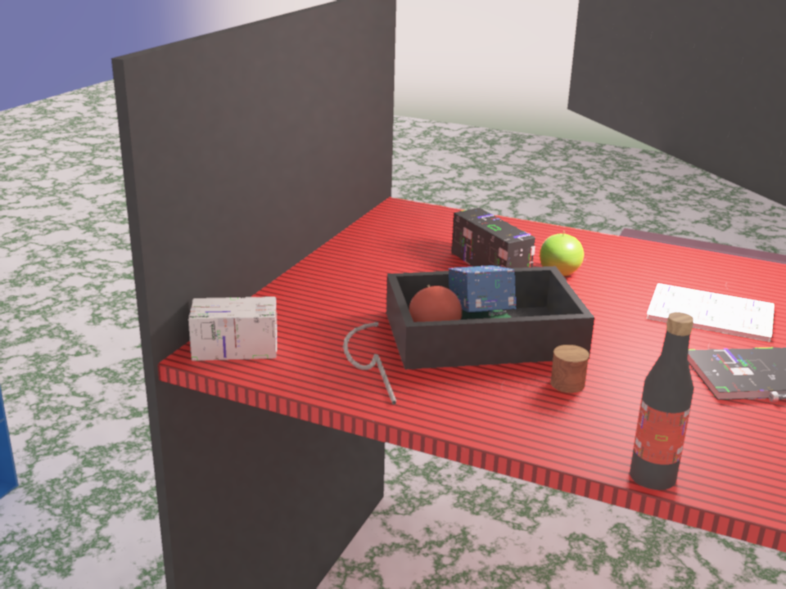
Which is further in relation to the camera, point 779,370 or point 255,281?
point 255,281

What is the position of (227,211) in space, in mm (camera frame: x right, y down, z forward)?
(-274, -137, 1529)

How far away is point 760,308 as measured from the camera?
1.64m

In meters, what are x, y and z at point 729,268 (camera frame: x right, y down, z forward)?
(0.665, -0.051, 1.826)

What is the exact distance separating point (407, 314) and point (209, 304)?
0.31 meters

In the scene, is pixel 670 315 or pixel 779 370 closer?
pixel 670 315

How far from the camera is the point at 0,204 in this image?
14.896 ft

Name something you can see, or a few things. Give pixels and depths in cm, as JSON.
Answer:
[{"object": "box", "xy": [233, 328], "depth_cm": 142.6}, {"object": "cylinder", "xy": [569, 368], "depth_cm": 136.7}]

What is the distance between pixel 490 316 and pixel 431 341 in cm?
15.1

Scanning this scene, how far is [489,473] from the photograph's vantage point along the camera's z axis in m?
2.65

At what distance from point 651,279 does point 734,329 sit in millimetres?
238

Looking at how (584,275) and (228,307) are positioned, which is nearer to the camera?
(228,307)

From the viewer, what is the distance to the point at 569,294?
4.990 ft

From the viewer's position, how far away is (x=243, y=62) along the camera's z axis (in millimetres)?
1487

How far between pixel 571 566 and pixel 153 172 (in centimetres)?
152.3

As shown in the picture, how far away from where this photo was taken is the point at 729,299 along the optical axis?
1.67 m

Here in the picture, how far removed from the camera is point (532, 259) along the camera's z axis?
173.3cm

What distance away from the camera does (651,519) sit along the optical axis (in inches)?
97.75
